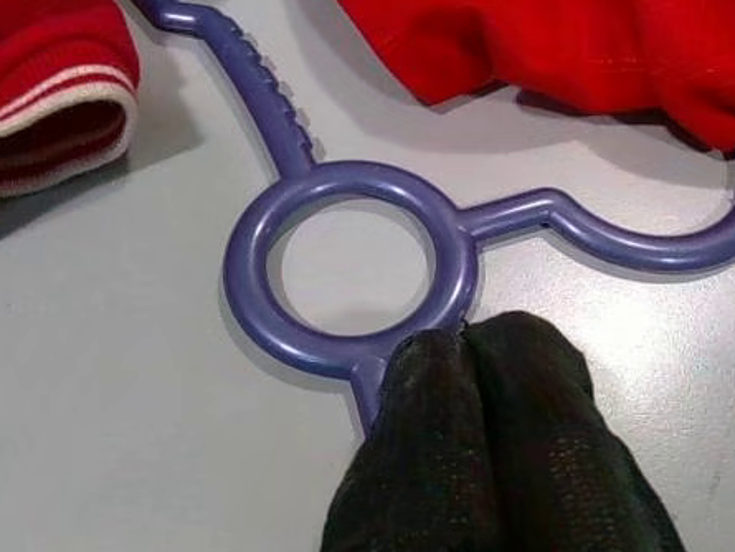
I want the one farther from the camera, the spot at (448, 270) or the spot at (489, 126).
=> Between the spot at (448, 270) and the spot at (489, 126), the object deeper in the scene is the spot at (489, 126).
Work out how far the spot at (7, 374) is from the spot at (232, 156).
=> distance from the spot at (7, 374) to the spot at (232, 156) is roughly 0.059 meters
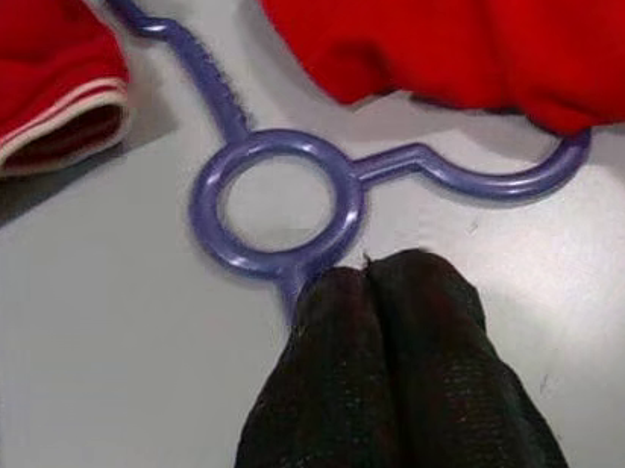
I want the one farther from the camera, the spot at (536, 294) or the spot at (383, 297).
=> Between the spot at (536, 294) and the spot at (383, 297), the object deeper in the scene is the spot at (536, 294).
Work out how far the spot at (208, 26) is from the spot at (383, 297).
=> distance from the spot at (208, 26) to the spot at (383, 297) is roughly 0.142 meters
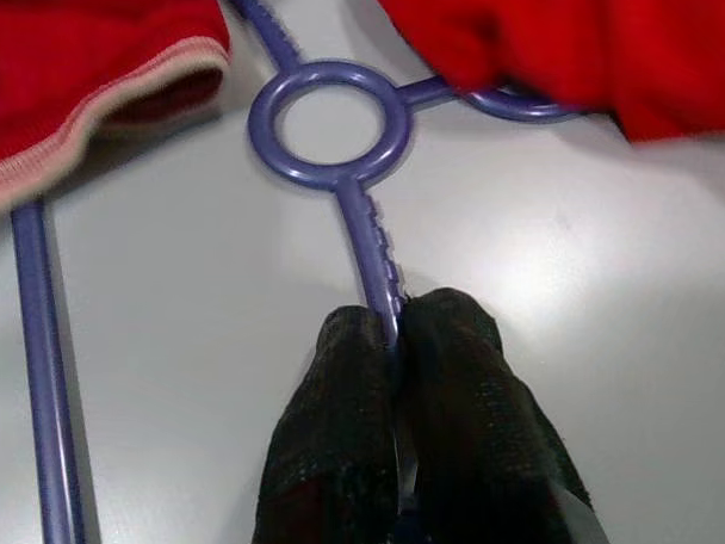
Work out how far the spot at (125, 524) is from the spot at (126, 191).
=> distance from the spot at (125, 524) to the spot at (126, 191) is roughly 0.081 meters
